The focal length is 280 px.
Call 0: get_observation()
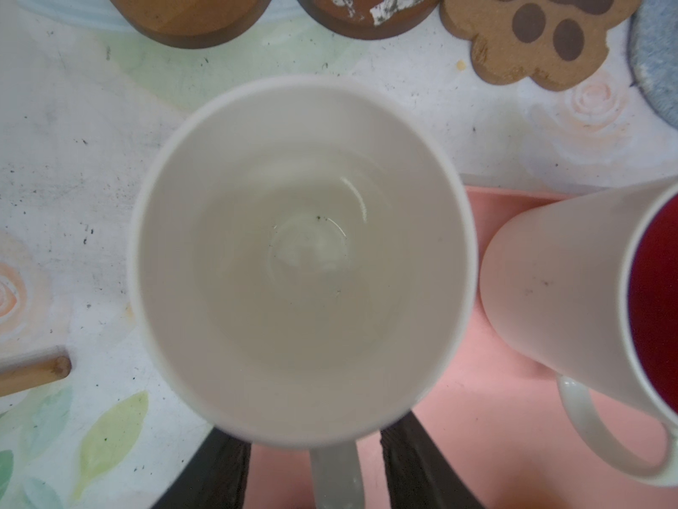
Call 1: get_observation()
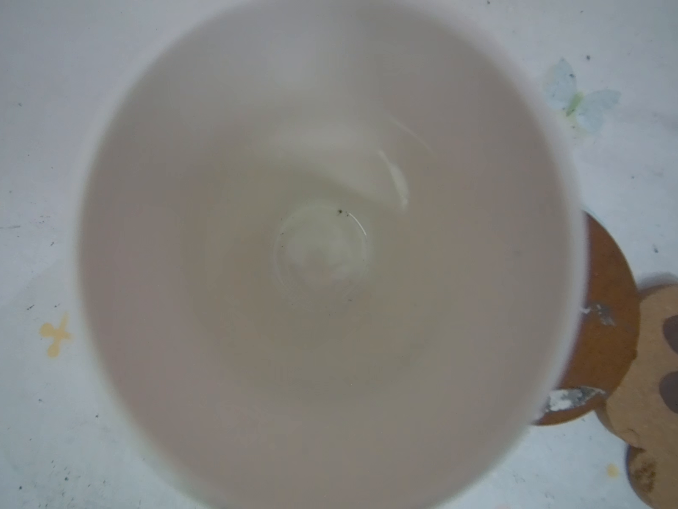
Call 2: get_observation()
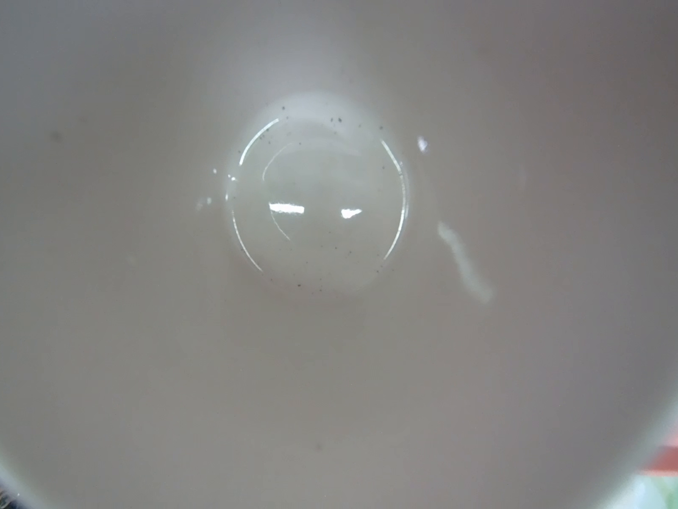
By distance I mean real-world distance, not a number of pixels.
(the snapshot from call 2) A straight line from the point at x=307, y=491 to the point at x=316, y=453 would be 0.4 inches long.
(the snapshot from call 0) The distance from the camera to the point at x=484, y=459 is 7.0 inches.
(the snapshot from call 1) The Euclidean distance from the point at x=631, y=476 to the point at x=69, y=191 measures 13.0 inches.
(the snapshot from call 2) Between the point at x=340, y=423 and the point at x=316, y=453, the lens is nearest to the point at x=316, y=453.
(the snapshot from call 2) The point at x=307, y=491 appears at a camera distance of 2.4 inches.
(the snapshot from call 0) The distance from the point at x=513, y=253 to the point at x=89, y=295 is 9.2 inches.
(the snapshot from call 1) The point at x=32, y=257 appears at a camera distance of 5.9 inches.
